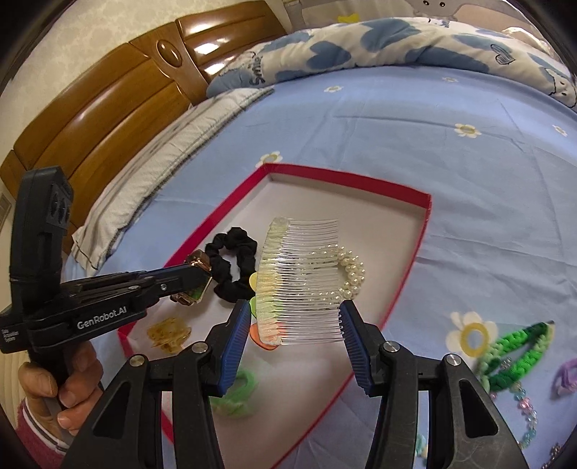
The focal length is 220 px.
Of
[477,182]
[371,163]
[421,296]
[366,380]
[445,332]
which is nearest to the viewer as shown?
[366,380]

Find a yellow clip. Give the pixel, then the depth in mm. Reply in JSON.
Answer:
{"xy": [169, 331], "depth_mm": 169}

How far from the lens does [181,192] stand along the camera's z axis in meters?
0.377

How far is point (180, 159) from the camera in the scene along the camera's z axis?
1.517ft

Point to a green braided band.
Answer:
(519, 350)

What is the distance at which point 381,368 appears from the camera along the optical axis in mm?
68

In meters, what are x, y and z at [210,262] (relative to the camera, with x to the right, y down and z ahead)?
(-0.074, 0.013, 0.190)

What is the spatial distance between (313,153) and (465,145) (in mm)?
222

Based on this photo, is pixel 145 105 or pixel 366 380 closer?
pixel 366 380

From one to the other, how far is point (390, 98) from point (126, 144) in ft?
2.883

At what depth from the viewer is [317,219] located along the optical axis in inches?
8.72

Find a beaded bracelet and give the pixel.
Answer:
(526,407)

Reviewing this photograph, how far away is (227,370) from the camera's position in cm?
7.3

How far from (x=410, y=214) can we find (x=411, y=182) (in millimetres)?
48

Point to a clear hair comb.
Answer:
(303,284)

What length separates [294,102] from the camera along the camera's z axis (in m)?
0.457

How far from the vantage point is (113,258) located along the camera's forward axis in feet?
1.130

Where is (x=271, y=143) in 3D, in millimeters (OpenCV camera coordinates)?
(-37, -182, 358)

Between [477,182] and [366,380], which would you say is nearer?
[366,380]

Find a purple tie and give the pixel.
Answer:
[566,375]

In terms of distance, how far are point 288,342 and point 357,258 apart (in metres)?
0.083

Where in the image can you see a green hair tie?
(234, 393)

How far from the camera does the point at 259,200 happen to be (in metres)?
0.274
